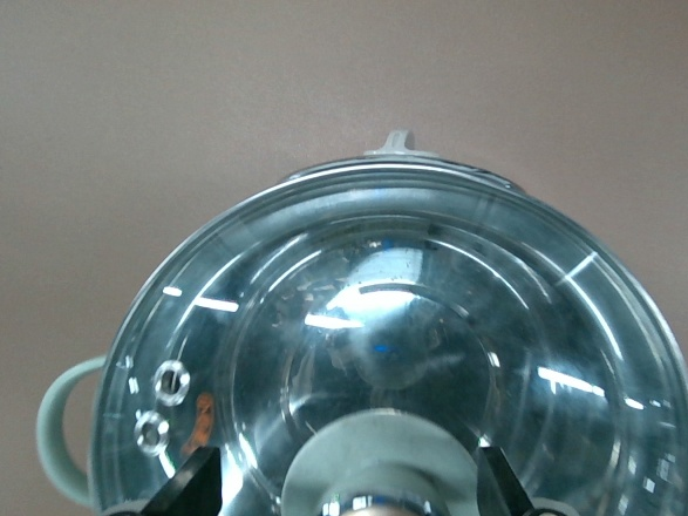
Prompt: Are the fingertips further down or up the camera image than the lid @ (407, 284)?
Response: Down

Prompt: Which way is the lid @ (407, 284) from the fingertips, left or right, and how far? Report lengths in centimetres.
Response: Right by 2.3 centimetres

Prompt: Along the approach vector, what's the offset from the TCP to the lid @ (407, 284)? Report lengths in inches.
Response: 2.0 inches

